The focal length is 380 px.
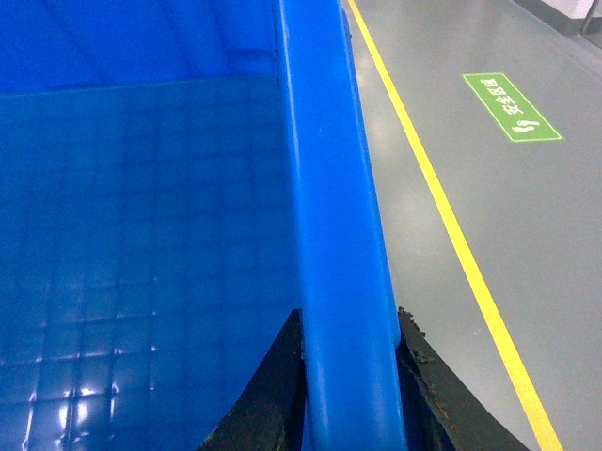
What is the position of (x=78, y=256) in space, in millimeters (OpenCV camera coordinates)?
(-144, 15, 237)

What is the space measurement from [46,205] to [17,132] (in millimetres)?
65

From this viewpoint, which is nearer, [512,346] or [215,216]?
[215,216]

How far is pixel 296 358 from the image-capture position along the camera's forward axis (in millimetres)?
73

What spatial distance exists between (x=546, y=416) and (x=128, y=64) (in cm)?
132.9

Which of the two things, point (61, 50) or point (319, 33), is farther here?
point (61, 50)

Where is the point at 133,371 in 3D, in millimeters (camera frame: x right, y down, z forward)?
(-100, 80, 216)

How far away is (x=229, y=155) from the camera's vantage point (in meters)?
0.26

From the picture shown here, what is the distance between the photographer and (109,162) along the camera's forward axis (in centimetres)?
25.6

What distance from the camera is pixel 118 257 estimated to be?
0.24 metres

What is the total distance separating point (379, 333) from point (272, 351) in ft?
0.07

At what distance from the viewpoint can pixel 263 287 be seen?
0.23 metres

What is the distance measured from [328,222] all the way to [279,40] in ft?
0.15

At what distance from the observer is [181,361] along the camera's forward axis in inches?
8.56

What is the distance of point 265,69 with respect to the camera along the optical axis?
27.1 cm

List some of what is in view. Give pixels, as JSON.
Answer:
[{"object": "green floor sign", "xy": [513, 106]}]

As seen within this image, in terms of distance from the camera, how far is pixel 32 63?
25.5 centimetres

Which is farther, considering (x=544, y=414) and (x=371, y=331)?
(x=544, y=414)
